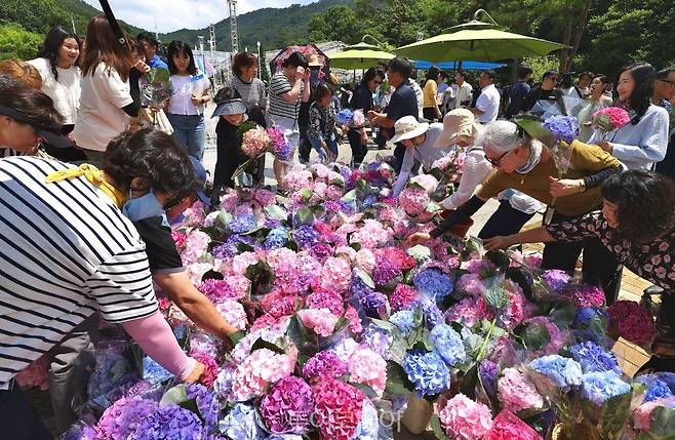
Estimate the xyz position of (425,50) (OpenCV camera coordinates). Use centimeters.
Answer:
(121, -234, 581)

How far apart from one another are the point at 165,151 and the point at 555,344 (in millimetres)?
1526

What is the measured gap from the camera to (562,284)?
78.7 inches

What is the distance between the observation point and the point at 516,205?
265 cm

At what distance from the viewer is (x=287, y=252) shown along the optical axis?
6.74ft

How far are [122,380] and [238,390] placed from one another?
476 mm

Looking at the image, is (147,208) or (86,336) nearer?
(147,208)

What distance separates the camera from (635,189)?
1.55 metres

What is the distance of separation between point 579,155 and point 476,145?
52 cm

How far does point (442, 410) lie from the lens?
54.6 inches

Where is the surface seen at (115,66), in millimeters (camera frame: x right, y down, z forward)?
(-1445, -1001, 2734)

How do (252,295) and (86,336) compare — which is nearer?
(86,336)

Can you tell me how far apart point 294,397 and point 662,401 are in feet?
3.45

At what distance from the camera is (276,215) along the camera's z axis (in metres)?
2.71

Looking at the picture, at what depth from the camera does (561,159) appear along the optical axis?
2.09m

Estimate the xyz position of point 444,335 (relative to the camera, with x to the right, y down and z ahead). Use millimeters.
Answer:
(397, 429, 1555)

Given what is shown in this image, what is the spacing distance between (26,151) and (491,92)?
5642mm

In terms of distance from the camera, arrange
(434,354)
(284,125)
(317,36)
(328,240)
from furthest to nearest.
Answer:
(317,36), (284,125), (328,240), (434,354)

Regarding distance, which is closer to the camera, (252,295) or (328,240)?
(252,295)

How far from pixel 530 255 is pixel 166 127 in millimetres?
3115

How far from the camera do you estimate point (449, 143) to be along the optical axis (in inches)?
109

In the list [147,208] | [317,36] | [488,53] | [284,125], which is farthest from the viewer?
[317,36]

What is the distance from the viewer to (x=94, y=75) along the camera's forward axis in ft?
8.88
